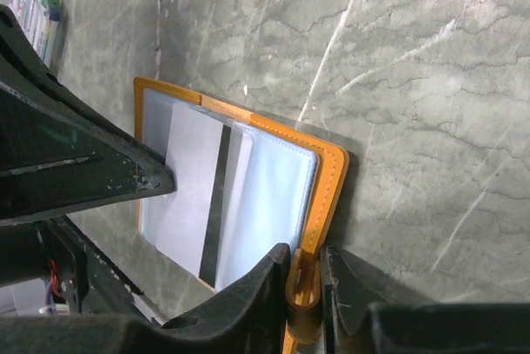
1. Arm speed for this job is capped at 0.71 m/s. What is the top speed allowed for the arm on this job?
0.71 m/s
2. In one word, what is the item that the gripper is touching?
cardholder
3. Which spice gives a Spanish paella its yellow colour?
saffron
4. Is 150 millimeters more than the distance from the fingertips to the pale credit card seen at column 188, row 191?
Yep
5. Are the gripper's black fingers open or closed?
mostly closed
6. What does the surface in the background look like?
grey, marble-like with cracks
